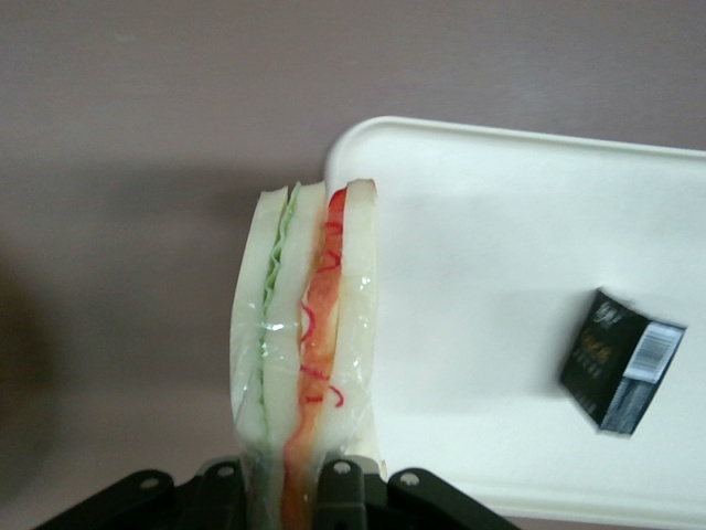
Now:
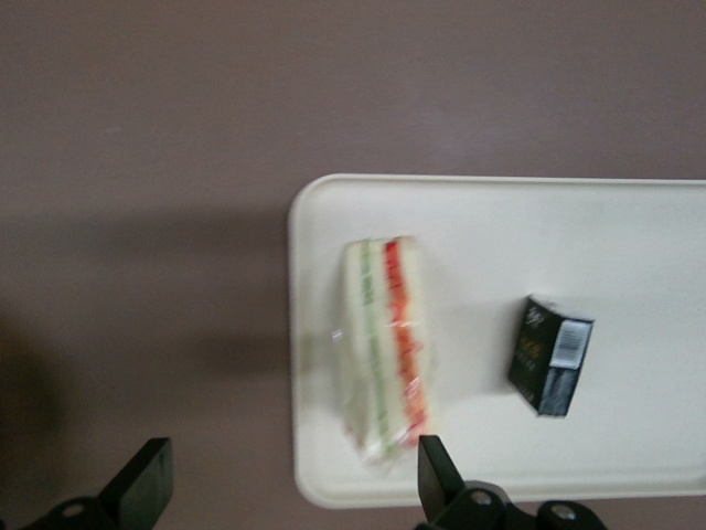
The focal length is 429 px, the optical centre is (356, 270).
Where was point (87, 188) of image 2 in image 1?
[92, 108]
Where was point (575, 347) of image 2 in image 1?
[658, 356]
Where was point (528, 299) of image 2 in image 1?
[598, 292]
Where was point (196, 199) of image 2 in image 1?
[218, 133]
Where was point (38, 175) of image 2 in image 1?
[35, 87]
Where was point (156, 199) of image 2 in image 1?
[170, 129]
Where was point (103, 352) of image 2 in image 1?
[101, 302]
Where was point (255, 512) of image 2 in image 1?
hidden
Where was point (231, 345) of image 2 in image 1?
hidden
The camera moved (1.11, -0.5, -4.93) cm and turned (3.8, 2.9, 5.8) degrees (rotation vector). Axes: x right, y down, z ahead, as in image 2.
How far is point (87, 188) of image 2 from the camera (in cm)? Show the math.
In image 1: (92, 108)
Lens distortion: small
Without the rotation = (92, 108) rotated by (-3.8, -2.9, -5.8) degrees = (53, 164)
Shift in x = 53 - 87 = -34 px
Pixels from centre = 53 - 356 = -303 px
Depth = (focal length × move right - pixels from centre × move ahead) / shift = (429 × 1.11 - (-303) × (-4.93)) / (-34) = (476.19 - 1493.79) / (-34) = -1017.6 / (-34) = 29.9 cm
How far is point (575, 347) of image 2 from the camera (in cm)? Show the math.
In image 1: (658, 356)
Lens distortion: small
Without the rotation = (658, 356) rotated by (-3.8, -2.9, -5.8) degrees = (639, 353)
Shift in x = 639 - 575 = 64 px
Pixels from centre = 639 - 356 = 283 px
Depth = (focal length × move right - pixels from centre × move ahead) / shift = (429 × 1.11 - 283 × (-4.93)) / 64 = (476.19 - (-1395.19)) / 64 = 1871.38 / 64 = 29.2 cm
